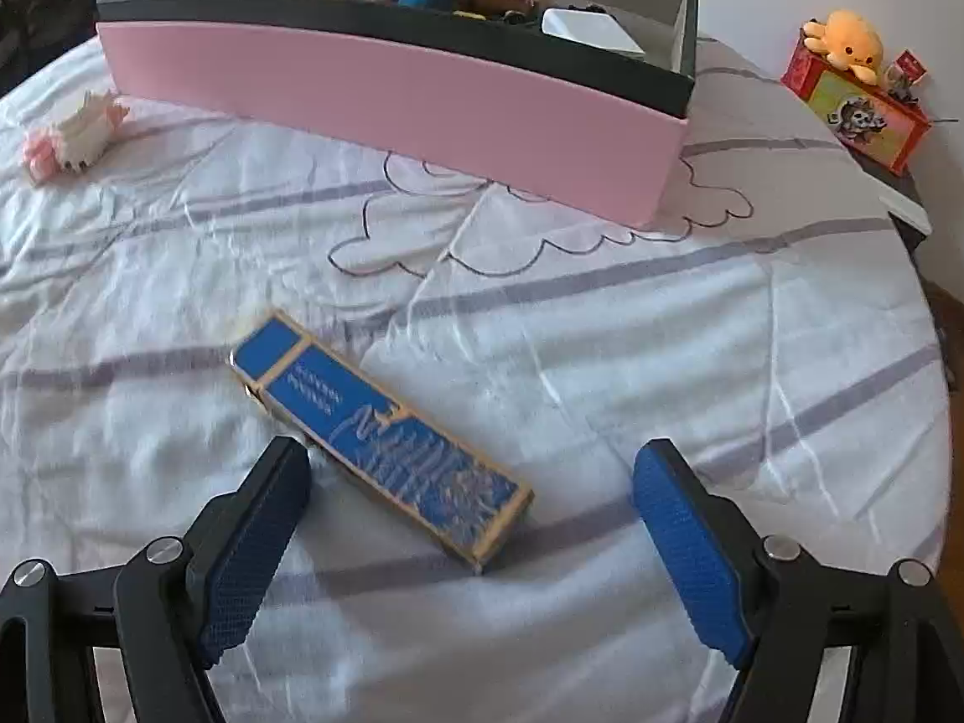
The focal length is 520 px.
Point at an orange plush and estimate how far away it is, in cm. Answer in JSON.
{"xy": [848, 45], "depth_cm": 72.1}
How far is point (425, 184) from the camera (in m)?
0.176
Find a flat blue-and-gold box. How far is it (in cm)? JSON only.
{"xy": [387, 439], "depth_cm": 10.7}
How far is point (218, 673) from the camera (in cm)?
8.1
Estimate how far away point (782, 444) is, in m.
0.122
